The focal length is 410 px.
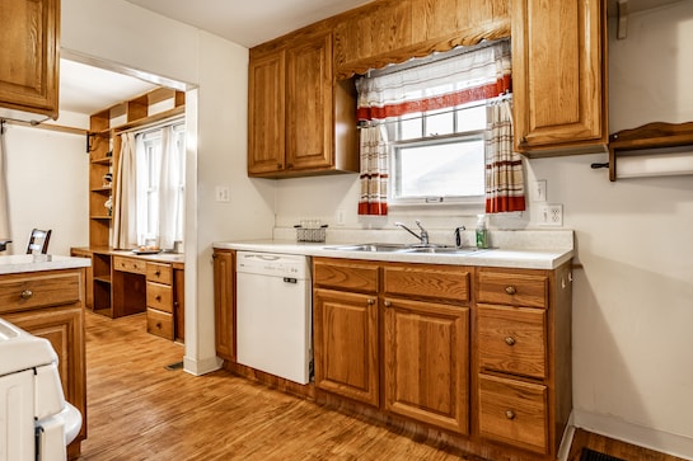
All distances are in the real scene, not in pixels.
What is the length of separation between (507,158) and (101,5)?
2537 millimetres

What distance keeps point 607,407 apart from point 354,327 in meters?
1.32

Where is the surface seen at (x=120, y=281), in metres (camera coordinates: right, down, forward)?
(-2.53, 0.56, 4.57)

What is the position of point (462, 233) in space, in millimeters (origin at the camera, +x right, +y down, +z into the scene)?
(694, 13, 2513)

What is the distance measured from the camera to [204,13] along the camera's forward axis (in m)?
2.68

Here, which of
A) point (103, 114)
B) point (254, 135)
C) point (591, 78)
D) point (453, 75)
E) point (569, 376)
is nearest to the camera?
point (591, 78)

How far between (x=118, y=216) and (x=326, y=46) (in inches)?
139

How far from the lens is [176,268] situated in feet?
11.9

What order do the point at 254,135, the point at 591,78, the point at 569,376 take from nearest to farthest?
the point at 591,78 < the point at 569,376 < the point at 254,135

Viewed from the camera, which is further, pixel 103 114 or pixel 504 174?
pixel 103 114

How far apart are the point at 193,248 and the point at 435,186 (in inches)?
68.8

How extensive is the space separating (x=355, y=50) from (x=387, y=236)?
1.24m

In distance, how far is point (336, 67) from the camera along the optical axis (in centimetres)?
271

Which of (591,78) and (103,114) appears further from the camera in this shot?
(103,114)

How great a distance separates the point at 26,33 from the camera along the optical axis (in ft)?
6.43

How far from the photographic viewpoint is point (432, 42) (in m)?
2.31

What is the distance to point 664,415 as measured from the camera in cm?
201

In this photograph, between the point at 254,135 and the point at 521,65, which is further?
the point at 254,135

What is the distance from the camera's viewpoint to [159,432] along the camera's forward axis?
6.99 ft

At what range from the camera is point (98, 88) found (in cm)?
426

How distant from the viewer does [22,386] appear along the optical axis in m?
0.60

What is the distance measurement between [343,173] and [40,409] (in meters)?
2.55

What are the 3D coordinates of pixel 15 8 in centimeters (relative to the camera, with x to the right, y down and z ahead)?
(-160, -108, 193)
